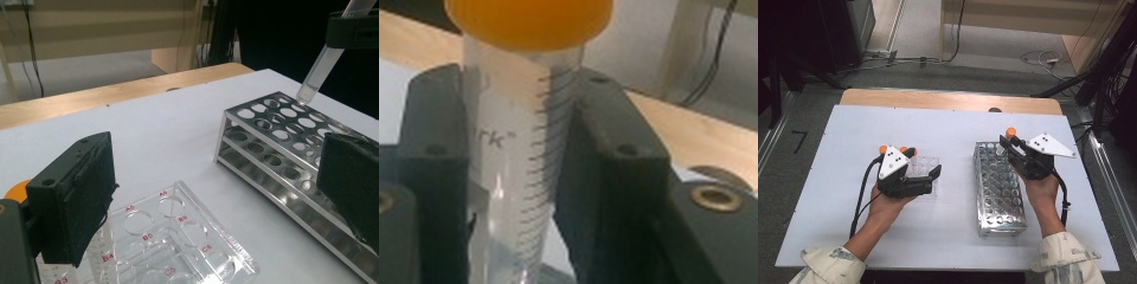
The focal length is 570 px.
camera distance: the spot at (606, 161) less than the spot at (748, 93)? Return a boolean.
true
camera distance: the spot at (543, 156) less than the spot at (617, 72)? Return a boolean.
true
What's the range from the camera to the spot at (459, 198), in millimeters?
73
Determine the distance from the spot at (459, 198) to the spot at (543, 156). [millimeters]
13
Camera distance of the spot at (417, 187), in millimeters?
72
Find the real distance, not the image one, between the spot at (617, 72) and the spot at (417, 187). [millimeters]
1856
